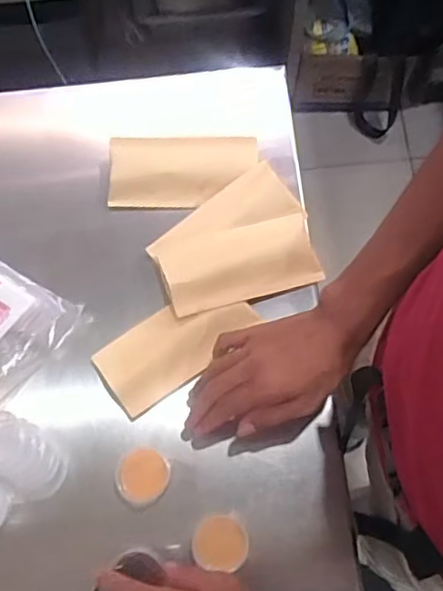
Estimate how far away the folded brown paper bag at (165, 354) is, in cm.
59.7
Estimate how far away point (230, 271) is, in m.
0.607
